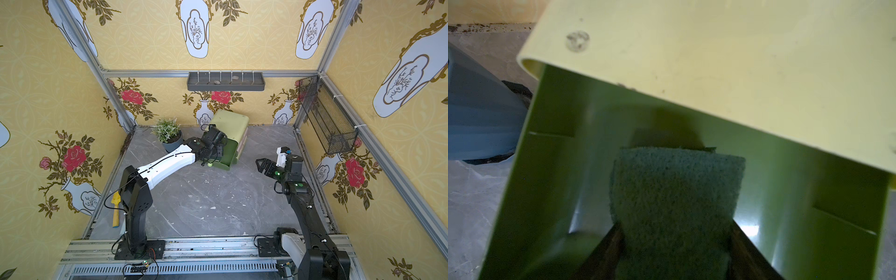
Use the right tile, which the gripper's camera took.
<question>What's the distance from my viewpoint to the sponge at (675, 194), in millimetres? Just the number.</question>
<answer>75</answer>
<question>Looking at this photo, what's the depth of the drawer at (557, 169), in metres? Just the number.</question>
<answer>0.108</answer>
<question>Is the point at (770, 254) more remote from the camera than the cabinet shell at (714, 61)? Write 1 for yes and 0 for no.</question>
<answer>1</answer>
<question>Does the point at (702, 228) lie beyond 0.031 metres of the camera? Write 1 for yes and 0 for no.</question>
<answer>1</answer>
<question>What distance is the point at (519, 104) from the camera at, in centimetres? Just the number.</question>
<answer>24.8</answer>
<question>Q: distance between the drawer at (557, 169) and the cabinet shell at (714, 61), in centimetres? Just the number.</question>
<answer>11.8</answer>
